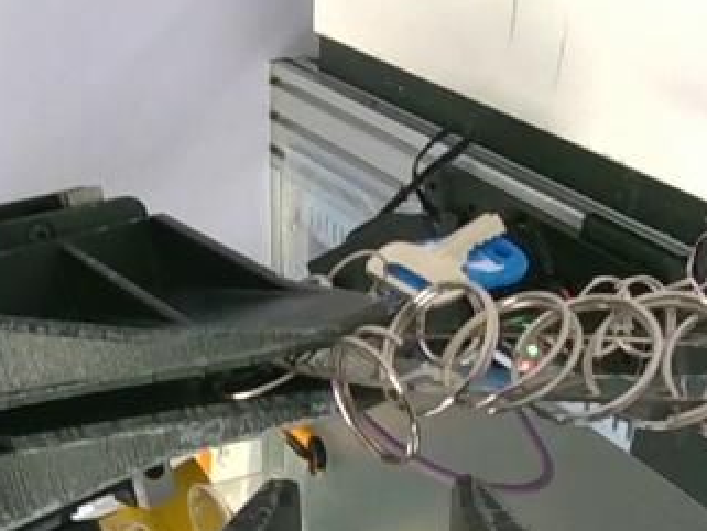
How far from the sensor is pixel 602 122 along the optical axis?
521mm

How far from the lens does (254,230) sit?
85.5 centimetres

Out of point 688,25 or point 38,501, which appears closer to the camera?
point 38,501

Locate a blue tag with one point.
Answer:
[476, 263]

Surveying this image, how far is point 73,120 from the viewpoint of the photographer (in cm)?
72.4

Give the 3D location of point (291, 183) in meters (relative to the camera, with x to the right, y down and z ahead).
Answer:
(-0.051, -0.067, 0.821)

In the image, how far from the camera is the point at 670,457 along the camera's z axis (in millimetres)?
528

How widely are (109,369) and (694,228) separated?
395mm

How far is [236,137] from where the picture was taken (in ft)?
2.654

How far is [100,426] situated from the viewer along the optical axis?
0.168m

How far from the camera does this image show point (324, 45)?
75.2cm

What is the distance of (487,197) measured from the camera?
2.005 feet

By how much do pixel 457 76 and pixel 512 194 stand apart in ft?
0.273

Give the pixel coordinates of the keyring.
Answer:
(661, 362)

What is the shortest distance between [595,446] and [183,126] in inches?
16.20

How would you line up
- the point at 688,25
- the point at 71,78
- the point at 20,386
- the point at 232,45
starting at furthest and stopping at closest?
the point at 232,45 > the point at 71,78 > the point at 688,25 > the point at 20,386

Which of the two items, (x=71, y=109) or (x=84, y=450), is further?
(x=71, y=109)

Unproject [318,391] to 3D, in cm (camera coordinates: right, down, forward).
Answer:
(-0.6, 2.2, 16.4)

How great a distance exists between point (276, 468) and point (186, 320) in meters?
0.846
